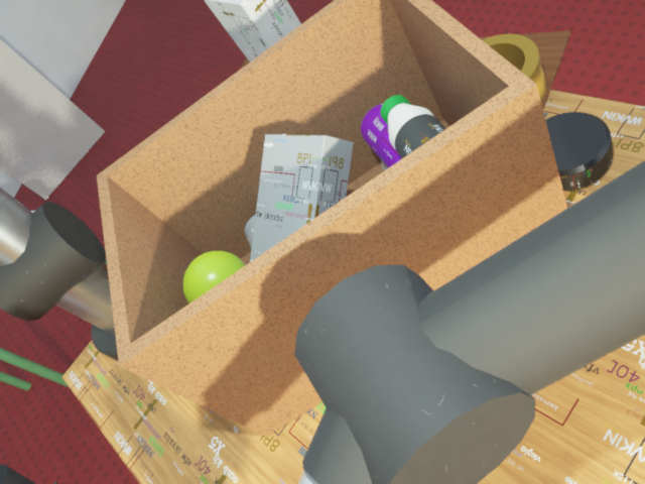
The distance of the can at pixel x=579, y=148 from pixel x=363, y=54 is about 0.248m.
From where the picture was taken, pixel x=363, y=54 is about 0.620m away.
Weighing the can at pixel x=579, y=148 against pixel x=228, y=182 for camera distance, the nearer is the can at pixel x=579, y=148.
